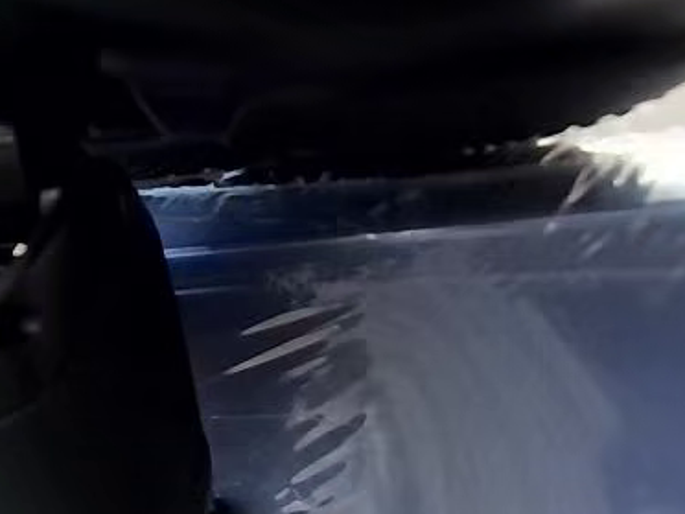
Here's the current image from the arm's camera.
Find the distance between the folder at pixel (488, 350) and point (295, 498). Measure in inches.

Roughly 1.7in.

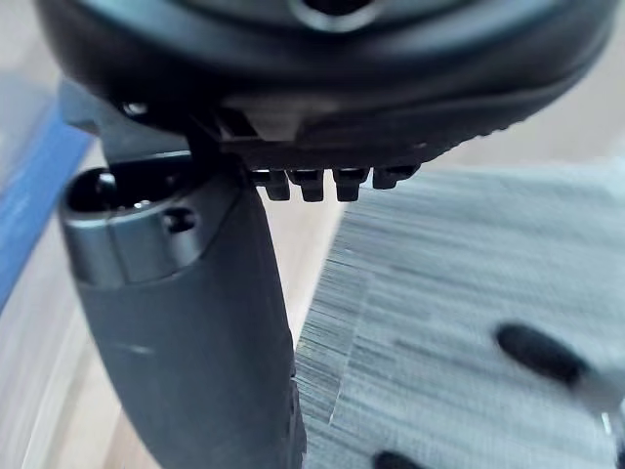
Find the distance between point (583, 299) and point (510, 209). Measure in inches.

Roughly 7.4in.

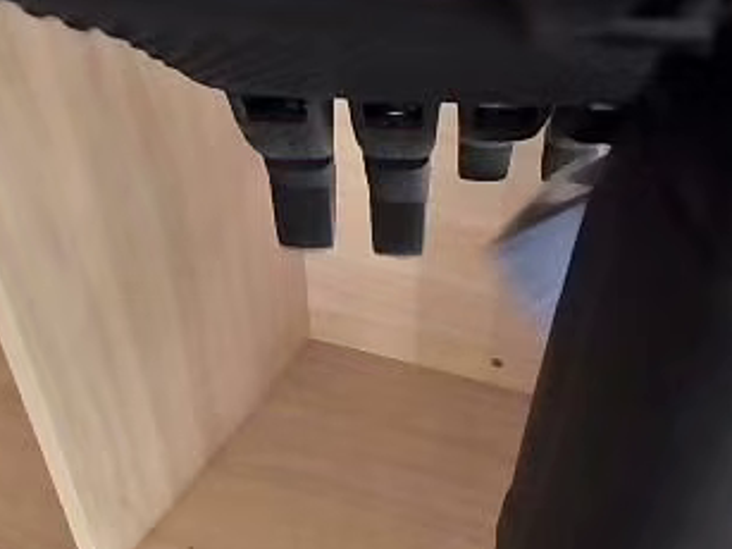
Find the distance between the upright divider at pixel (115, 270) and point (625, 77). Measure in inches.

Roughly 20.2in.

